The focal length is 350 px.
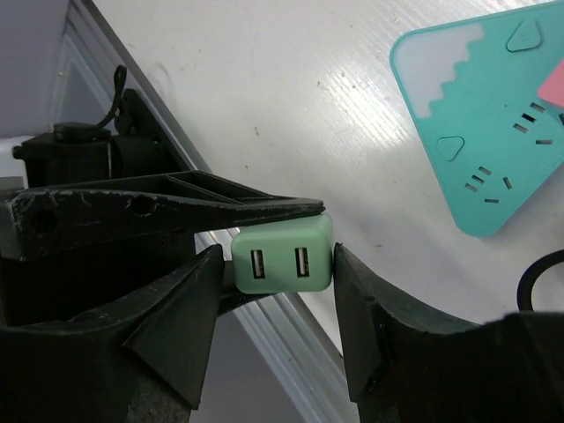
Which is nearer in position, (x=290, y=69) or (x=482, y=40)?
(x=482, y=40)

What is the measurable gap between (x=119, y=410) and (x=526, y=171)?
222mm

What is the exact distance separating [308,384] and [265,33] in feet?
1.194

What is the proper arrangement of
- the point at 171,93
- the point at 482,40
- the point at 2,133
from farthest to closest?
the point at 2,133
the point at 171,93
the point at 482,40

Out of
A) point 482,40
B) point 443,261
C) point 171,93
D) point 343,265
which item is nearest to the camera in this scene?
point 343,265

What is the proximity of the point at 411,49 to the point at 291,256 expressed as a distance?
149mm

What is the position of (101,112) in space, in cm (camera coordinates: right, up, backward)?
(-29.1, 15.1, -53.3)

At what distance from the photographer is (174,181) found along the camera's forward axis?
18.4 centimetres

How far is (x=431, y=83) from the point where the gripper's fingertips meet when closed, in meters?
0.141

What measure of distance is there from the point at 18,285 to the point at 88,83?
0.524 meters

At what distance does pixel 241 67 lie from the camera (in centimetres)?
34.8

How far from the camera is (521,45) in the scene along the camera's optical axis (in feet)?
0.582

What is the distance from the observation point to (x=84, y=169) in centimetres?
33.9

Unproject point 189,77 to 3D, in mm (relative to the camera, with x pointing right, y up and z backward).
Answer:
(-116, 152, -399)

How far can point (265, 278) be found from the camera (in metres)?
0.140

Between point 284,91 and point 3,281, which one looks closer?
point 3,281

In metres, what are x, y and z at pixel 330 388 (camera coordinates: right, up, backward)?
(0.044, -0.187, -0.360)

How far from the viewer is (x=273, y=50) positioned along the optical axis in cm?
32.0

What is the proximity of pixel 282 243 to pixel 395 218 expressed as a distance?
6.71 inches

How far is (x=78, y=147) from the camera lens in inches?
13.05

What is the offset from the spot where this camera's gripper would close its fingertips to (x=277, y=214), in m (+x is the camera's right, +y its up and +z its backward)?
(0.000, 0.016, -0.006)

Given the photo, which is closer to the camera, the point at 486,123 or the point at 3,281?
the point at 3,281

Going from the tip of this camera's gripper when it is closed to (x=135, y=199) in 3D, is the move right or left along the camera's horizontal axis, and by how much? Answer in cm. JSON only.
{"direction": "left", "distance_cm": 5.4}

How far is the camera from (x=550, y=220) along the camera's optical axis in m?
0.219

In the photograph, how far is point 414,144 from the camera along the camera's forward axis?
0.855ft

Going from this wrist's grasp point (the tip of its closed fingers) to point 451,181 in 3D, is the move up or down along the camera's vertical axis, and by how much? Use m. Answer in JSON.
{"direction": "up", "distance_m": 0.036}
